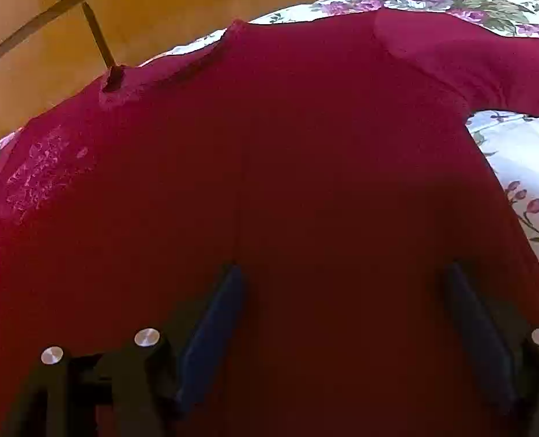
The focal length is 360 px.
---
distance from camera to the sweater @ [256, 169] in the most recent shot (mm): 164
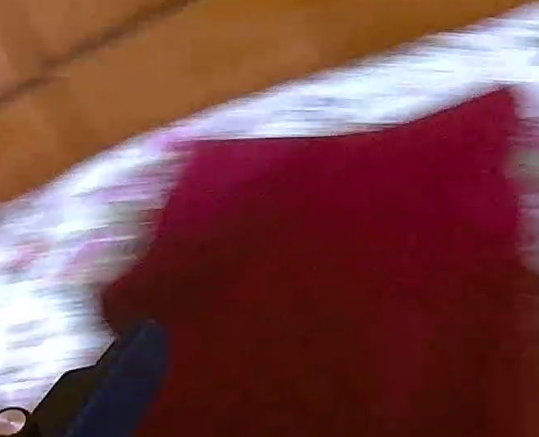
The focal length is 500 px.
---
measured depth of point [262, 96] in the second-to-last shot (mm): 204
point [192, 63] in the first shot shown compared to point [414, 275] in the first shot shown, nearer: point [414, 275] in the first shot shown
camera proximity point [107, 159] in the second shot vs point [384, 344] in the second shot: point [384, 344] in the second shot
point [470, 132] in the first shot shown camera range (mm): 151
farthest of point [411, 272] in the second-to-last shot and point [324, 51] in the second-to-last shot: point [324, 51] in the second-to-last shot
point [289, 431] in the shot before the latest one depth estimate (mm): 90
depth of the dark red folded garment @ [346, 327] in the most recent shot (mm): 265
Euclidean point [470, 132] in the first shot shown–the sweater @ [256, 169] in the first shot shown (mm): 106
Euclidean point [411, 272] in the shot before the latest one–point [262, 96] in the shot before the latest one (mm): 140
